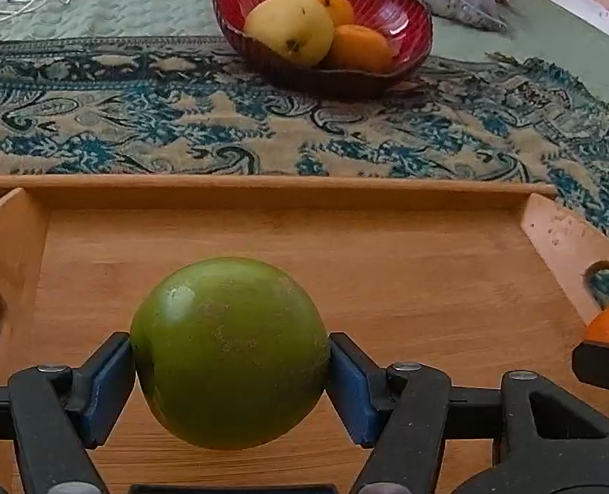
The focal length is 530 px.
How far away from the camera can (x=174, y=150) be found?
340 millimetres

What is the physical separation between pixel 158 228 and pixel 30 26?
1.259ft

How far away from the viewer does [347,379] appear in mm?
117

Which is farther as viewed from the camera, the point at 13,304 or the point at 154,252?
the point at 154,252

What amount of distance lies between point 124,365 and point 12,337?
0.113 m

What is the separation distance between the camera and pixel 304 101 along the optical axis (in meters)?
0.432

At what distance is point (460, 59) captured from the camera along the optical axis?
0.616m

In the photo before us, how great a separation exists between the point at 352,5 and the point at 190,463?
1.579ft

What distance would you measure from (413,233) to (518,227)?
8.5cm

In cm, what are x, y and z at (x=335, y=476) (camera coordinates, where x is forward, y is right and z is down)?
(19.3, 1.4, 8.9)

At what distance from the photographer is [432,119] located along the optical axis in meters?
0.447

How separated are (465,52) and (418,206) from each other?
1.369 ft

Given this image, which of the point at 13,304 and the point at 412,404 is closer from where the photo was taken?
the point at 412,404

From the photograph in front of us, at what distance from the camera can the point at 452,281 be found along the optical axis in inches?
11.35

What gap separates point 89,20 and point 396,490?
57.1 cm

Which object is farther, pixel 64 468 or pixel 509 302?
pixel 509 302

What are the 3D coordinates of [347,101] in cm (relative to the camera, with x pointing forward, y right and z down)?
(45.7, 4.0, -12.7)

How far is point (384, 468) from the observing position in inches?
2.79

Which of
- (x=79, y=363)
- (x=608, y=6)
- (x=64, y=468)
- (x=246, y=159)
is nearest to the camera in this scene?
(x=64, y=468)

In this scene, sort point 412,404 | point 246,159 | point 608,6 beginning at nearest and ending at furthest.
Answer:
point 412,404
point 246,159
point 608,6

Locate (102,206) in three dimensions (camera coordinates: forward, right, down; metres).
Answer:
(0.273, -0.109, -0.021)

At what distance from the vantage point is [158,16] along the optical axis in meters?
0.548

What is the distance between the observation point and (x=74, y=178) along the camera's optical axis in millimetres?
264
